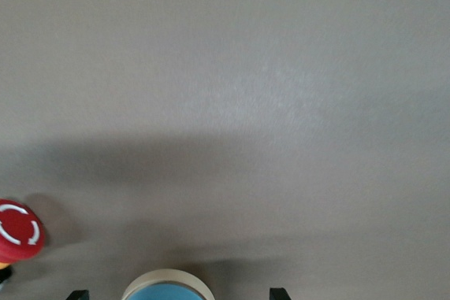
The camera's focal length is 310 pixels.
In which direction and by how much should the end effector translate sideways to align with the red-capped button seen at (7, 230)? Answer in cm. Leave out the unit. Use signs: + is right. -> -9.3
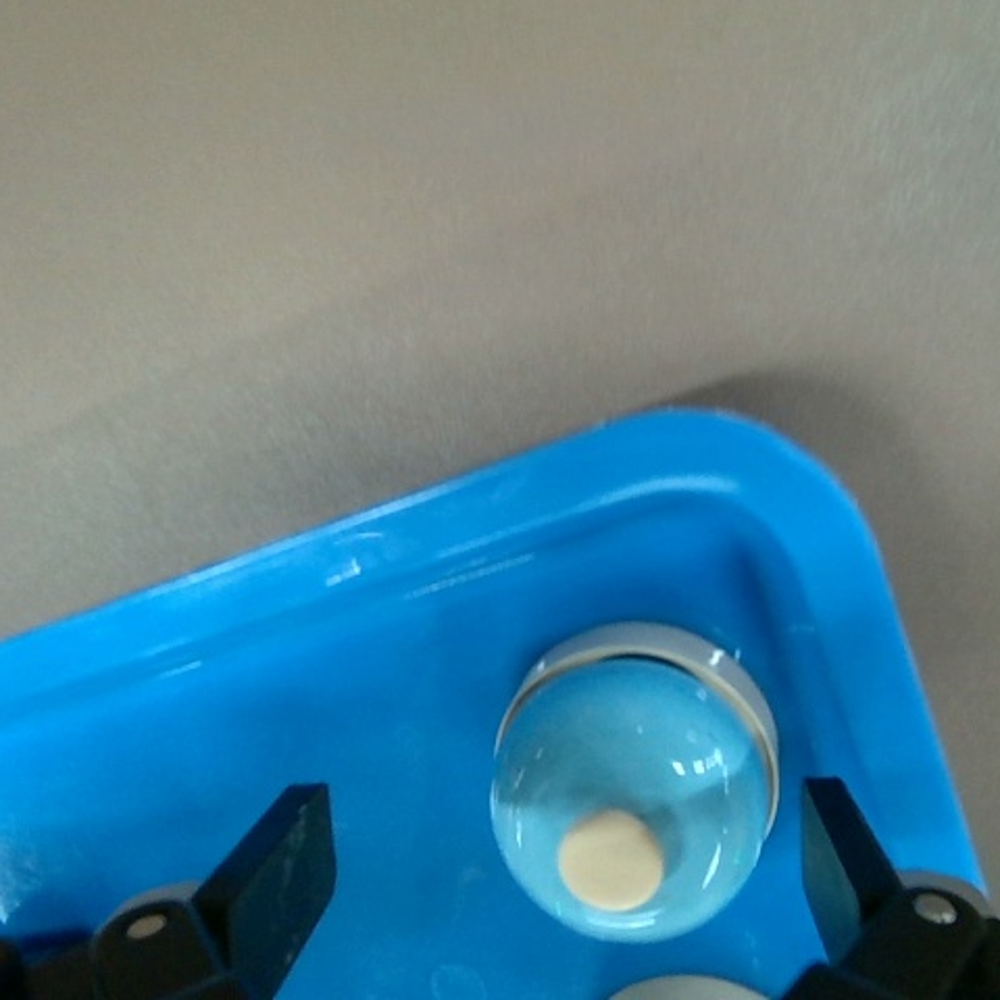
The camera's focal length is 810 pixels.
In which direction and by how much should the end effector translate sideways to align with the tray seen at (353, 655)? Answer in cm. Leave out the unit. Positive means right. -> -5.4
